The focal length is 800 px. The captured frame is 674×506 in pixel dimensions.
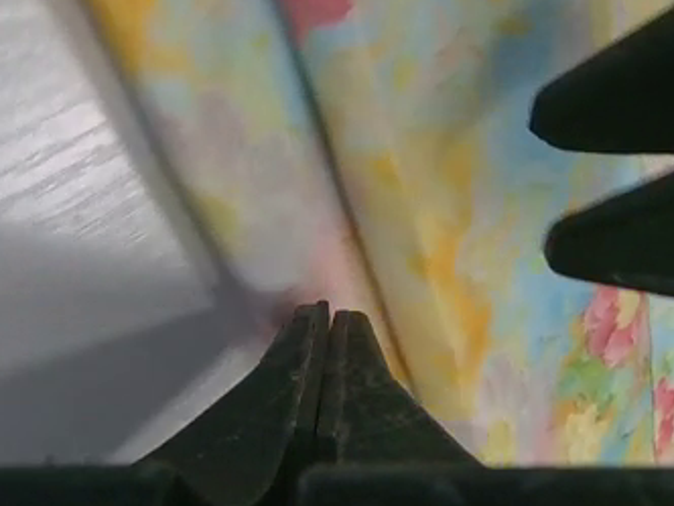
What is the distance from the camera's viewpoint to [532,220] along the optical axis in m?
0.185

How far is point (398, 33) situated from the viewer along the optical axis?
141 mm

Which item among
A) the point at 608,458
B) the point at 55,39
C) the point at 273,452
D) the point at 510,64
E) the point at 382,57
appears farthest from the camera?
the point at 608,458

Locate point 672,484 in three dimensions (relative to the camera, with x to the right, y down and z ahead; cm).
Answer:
(1.4, 1.0, 3.4)

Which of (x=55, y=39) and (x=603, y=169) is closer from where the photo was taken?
(x=55, y=39)

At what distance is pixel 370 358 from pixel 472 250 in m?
0.066

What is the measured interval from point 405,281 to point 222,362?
0.043 metres

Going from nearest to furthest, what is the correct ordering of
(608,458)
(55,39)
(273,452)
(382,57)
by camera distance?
1. (273,452)
2. (55,39)
3. (382,57)
4. (608,458)

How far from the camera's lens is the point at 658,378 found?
274mm

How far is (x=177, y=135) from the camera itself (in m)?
0.121

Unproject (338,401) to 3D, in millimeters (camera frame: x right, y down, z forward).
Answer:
(0, 18, 97)

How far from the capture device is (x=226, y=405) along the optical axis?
9.7 cm

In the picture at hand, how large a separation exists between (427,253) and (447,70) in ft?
0.119

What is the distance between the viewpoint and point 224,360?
0.140 metres

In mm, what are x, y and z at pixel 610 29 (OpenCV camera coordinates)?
(66, -54, 188)

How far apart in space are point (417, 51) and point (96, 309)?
2.86 inches

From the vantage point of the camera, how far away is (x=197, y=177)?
0.413ft

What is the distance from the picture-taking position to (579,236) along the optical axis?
125 millimetres

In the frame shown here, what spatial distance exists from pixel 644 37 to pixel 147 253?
90 millimetres

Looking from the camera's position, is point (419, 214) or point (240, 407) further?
point (419, 214)

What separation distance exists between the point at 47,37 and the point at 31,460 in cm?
6.1

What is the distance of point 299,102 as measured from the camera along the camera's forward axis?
0.444ft

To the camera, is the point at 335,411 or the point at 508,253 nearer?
the point at 335,411
